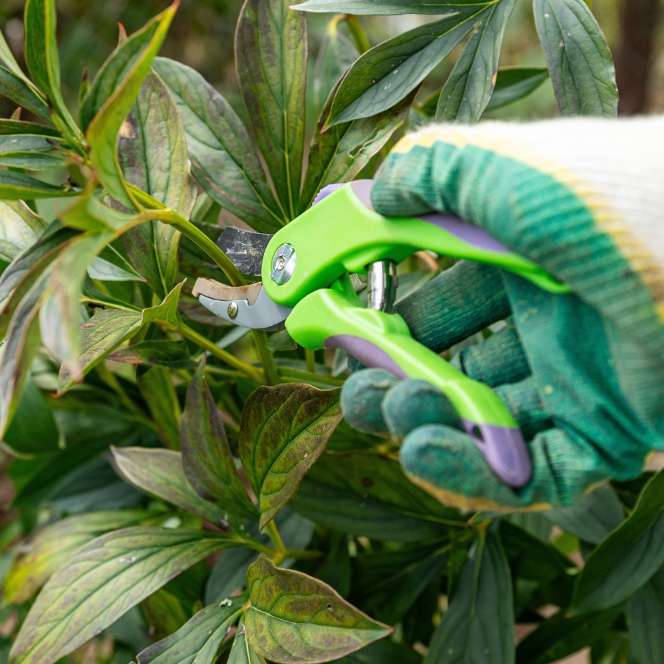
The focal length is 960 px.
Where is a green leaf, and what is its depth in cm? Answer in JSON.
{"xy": [158, 180], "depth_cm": 50.8}
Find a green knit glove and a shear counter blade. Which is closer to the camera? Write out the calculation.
Green knit glove: pixel (618, 312), depth ≈ 35.9 cm
Shear counter blade: pixel (241, 305), depth ≈ 48.9 cm
Comparison: 35.9 < 48.9
Closer to the camera: green knit glove
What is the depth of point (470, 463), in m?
0.366
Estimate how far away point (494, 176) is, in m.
0.375
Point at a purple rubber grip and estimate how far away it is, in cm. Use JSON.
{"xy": [483, 436], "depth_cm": 37.4}
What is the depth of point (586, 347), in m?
0.384
